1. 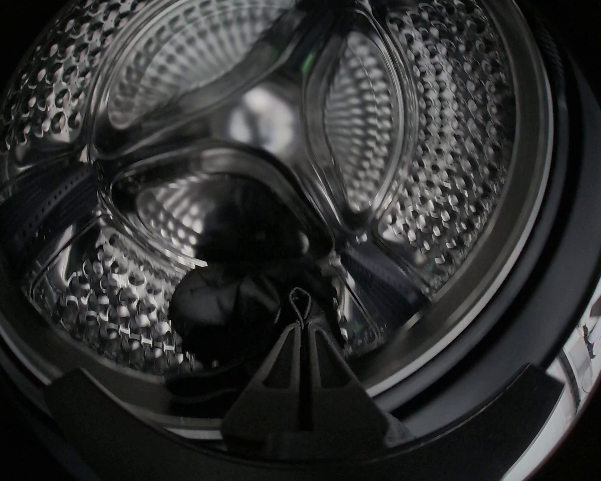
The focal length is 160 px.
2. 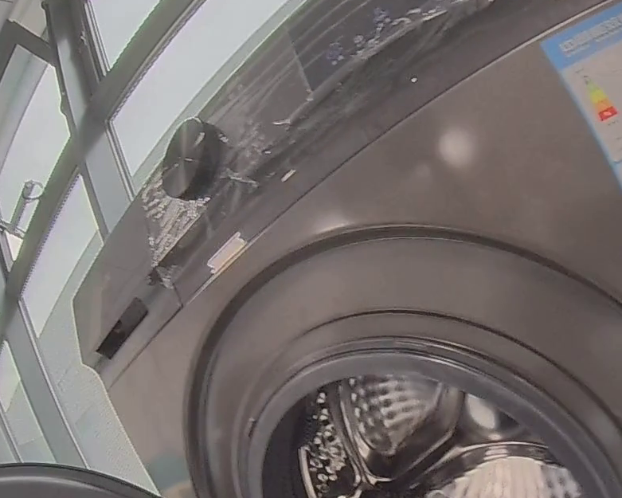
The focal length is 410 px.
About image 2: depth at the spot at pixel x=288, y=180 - 27.5 cm
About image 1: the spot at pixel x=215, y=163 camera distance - 17.0 cm
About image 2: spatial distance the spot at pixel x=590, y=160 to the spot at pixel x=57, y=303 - 250.8 cm
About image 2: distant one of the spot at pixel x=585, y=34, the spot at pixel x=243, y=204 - the spot at pixel x=243, y=204
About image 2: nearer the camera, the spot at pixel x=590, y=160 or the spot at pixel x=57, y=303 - the spot at pixel x=590, y=160
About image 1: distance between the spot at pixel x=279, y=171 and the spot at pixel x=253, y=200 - 5.3 cm
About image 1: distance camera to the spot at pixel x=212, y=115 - 13.8 cm
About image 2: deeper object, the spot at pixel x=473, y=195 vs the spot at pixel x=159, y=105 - the spot at pixel x=159, y=105
